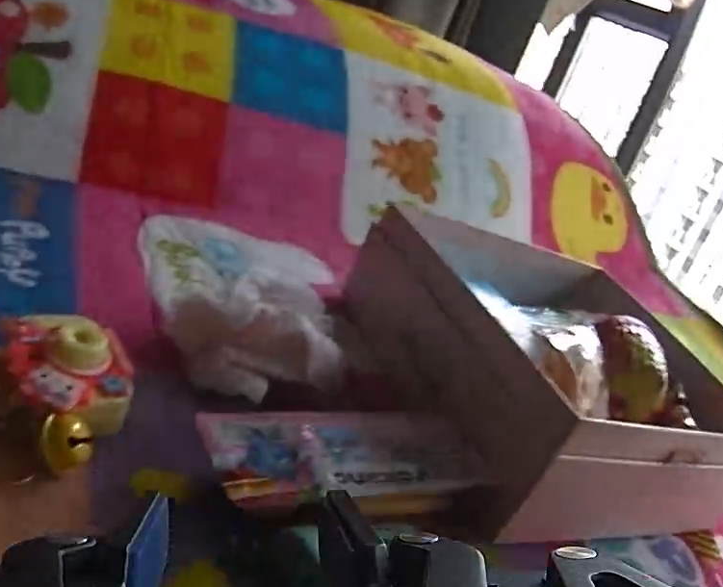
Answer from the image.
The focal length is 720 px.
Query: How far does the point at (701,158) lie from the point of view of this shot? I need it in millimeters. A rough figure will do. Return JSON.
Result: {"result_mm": 2602}
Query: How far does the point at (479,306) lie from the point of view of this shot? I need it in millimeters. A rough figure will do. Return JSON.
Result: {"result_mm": 328}
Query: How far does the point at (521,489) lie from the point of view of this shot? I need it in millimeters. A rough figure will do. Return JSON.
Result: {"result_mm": 280}
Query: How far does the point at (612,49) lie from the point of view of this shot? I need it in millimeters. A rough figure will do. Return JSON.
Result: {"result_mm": 3019}
